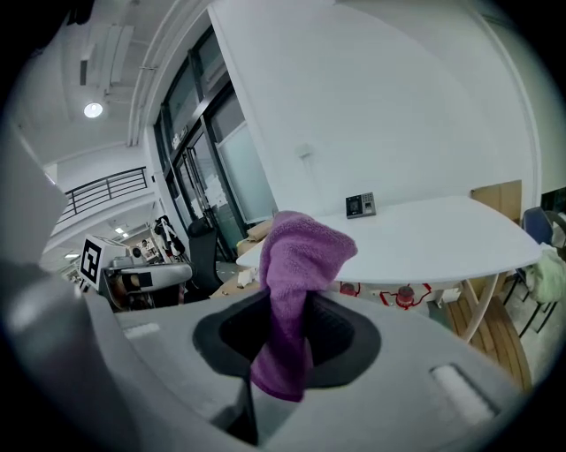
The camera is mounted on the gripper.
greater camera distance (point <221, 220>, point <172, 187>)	Point <172, 187>.
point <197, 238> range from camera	1.26 metres.
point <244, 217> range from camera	1.98 metres.
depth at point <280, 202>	1.15 metres.
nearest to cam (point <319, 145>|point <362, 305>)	Point <362, 305>.
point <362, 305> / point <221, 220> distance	2.52 metres.
